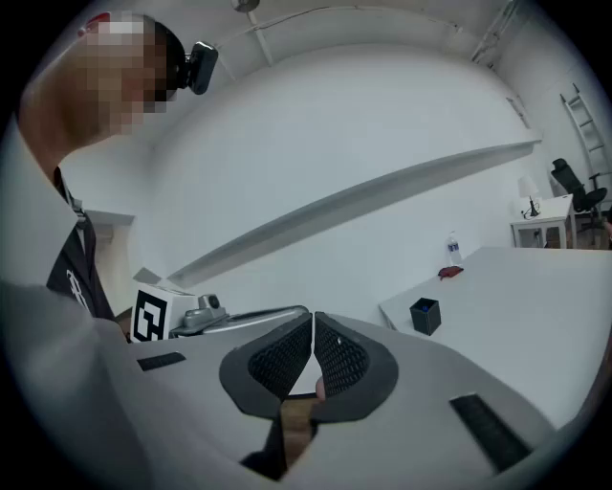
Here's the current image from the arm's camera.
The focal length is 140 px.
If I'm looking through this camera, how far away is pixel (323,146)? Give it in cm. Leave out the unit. 66.1
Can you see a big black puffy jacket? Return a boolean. False
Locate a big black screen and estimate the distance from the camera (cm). No big black screen visible.
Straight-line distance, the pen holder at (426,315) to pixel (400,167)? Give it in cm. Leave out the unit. 68.2
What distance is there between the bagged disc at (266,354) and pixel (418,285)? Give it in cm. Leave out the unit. Not in this picture.
